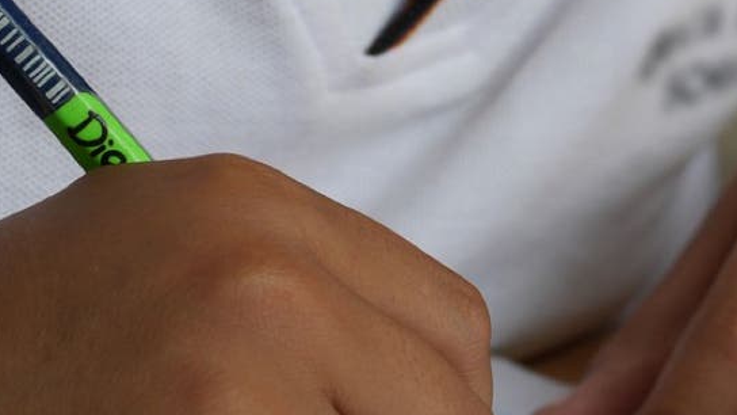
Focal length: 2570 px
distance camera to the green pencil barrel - 30 centimeters
